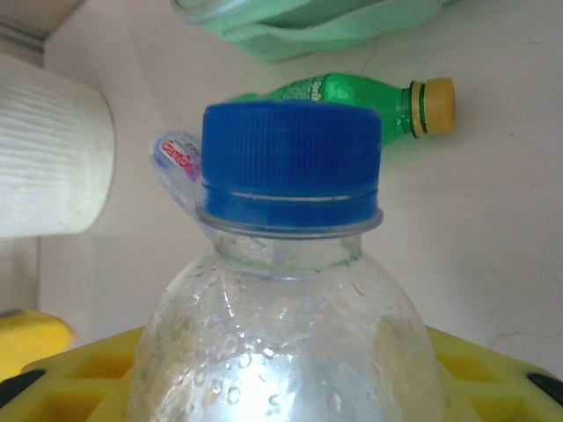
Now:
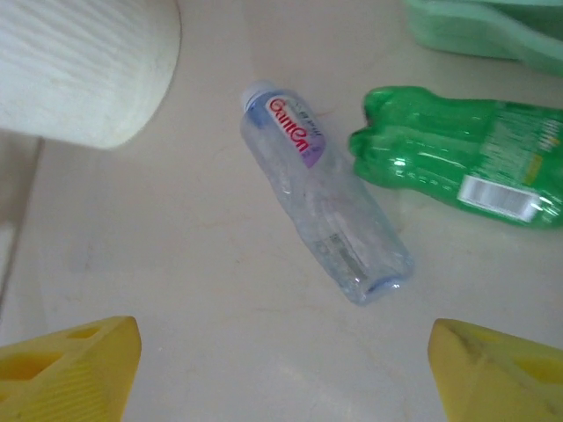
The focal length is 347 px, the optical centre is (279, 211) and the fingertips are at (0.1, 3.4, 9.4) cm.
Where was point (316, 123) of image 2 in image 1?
[198, 147]
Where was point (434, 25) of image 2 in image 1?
[250, 47]
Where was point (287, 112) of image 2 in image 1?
[174, 147]
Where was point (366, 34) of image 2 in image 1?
[228, 69]
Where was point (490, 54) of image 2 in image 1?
[296, 53]
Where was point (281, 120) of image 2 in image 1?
[172, 154]
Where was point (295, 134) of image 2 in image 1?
[182, 161]
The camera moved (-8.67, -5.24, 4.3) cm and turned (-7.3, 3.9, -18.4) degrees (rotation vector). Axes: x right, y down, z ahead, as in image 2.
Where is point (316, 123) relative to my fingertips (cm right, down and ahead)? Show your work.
Same point in image 1: (198, 147)
Lens distortion: small
With the camera's turn undone = (198, 147) rotated by (7.3, -3.9, 18.4) degrees = (203, 71)
Parallax in x = 203 - 316 = -113 px
Pixels from centre = 203 - 279 = -76 px
Depth = (focal length × move right - pixels from centre × move ahead) / parallax = (347 × (-8.67) - (-76) × 4.3) / (-113) = (-3008.49 - (-326.8)) / (-113) = -2681.69 / (-113) = 23.7 cm
Right of the camera = (x - centre x) × depth / focal length = (316 - 279) × 23.7 / 347 = 2.5 cm
Down from the camera = (y - centre y) × depth / focal length = (123 - 211) × 23.7 / 347 = -6.0 cm
From the fingertips = (right, down, depth) - fingertips = (2.5, -6.0, 23.7) - (0.1, 3.4, 9.4) = (2.4, -9.4, 14.3) cm
Between the fingers? no
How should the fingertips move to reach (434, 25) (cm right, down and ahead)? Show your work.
Same point in image 1: (250, 47)
Lens distortion: small
With the camera's turn undone = (250, 47) rotated by (7.3, -3.9, 18.4) degrees = (288, -16)
Parallax in x = 288 - 434 = -146 px
Pixels from centre = 288 - 279 = 9 px
Depth = (focal length × move right - pixels from centre × move ahead) / parallax = (347 × (-8.67) - 9 × 4.3) / (-146) = (-3008.49 - 38.7) / (-146) = -3047.19 / (-146) = 20.9 cm
Right of the camera = (x - centre x) × depth / focal length = (434 - 279) × 20.9 / 347 = 9.3 cm
Down from the camera = (y - centre y) × depth / focal length = (25 - 211) × 20.9 / 347 = -11.2 cm
From the fingertips = (right, down, depth) - fingertips = (9.3, -11.2, 20.9) - (0.1, 3.4, 9.4) = (9.2, -14.6, 11.5) cm
Between the fingers? no
